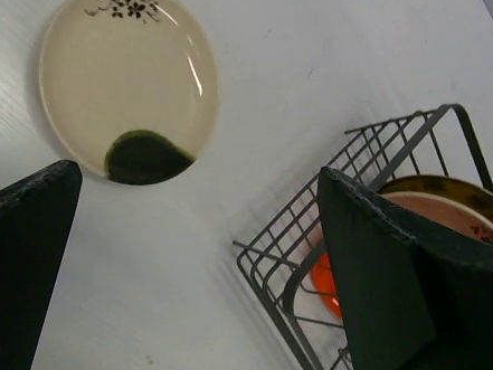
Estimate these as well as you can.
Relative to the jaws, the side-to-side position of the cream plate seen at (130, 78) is 6.0 centimetres to the left.
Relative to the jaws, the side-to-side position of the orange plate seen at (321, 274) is 11.4 centimetres to the right.
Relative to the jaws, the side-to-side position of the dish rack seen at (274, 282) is 6.3 centimetres to the right.
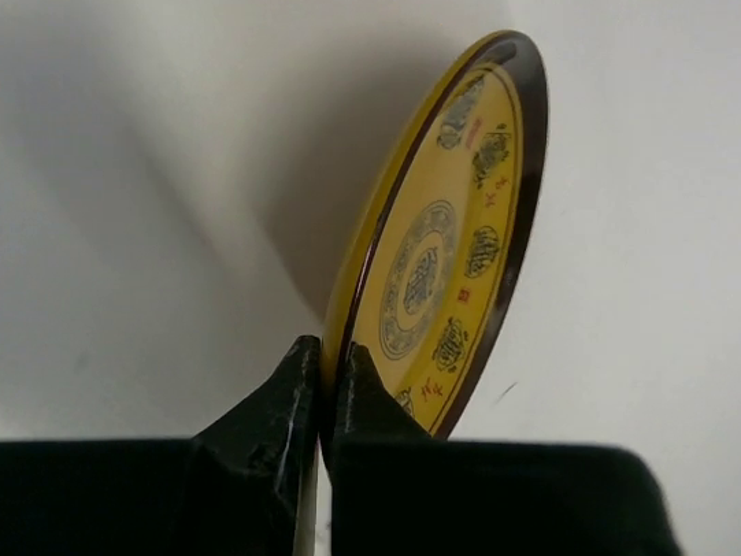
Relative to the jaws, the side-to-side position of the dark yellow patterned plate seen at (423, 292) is 3.1 centimetres to the right.
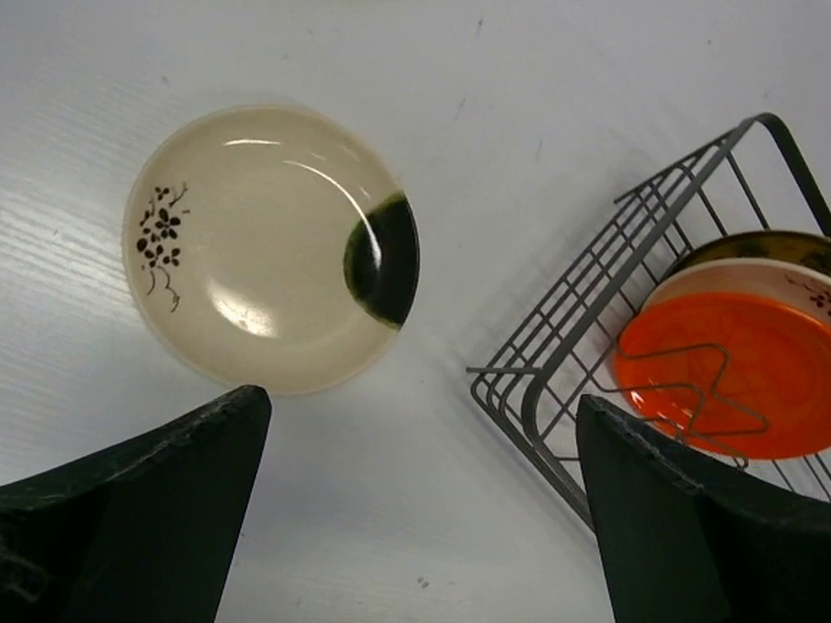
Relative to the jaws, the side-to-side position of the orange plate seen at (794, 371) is 21.6 centimetres to the right.
